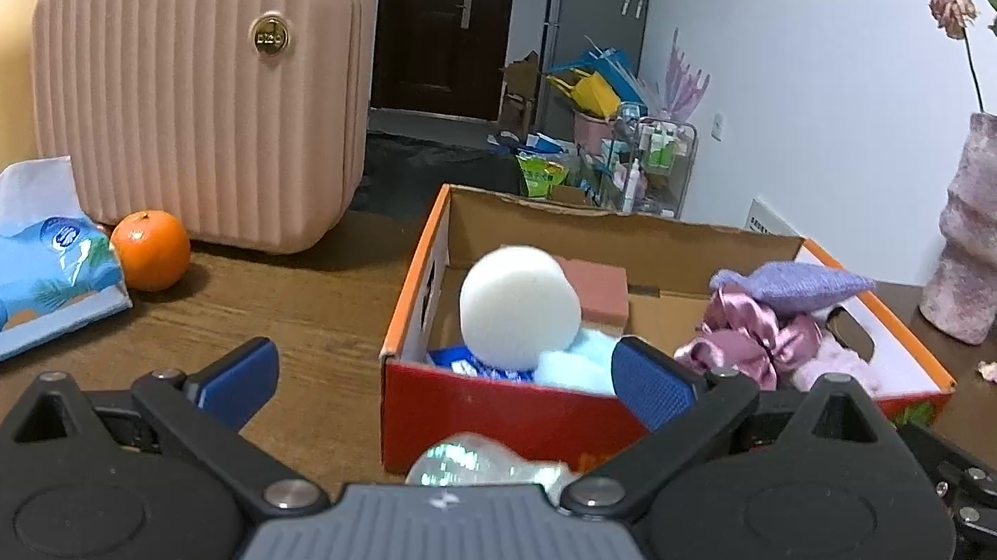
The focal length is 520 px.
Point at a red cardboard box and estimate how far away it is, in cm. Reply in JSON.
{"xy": [668, 259], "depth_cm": 40.9}
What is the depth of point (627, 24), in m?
2.690
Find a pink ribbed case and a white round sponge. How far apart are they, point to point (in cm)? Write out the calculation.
Pink ribbed case: at (156, 89), depth ≈ 35.0 cm
White round sponge: at (520, 309), depth ≈ 25.5 cm
Offset in the image plane ≈ 29.7 cm
Depth offset = 35.0 - 25.5 = 9.5 cm
Distance = √(offset in the image plane² + depth offset²) = √(29.7² + 9.5²) = 31.2 cm
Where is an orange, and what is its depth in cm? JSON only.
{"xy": [148, 240], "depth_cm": 32.2}
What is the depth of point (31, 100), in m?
0.391
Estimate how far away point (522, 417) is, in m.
0.200
